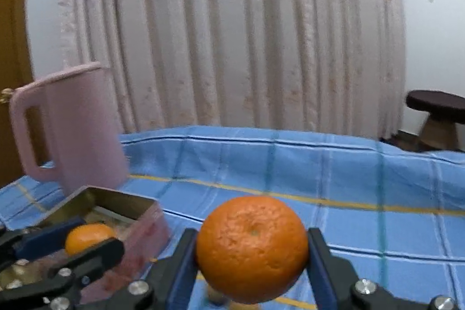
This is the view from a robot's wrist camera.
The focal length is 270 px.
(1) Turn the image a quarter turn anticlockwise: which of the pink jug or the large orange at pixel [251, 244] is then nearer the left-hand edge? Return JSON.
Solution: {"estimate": "the pink jug"}
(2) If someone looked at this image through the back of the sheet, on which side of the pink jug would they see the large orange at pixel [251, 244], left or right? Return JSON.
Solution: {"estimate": "left"}
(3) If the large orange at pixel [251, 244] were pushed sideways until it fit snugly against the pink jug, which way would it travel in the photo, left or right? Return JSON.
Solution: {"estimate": "left"}
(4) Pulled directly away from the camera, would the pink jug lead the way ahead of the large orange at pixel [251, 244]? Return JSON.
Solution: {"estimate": "yes"}
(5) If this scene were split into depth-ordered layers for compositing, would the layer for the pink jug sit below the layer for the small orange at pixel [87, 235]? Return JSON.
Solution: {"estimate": "yes"}
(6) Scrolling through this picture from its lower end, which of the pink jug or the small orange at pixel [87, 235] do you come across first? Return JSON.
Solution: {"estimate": "the small orange"}
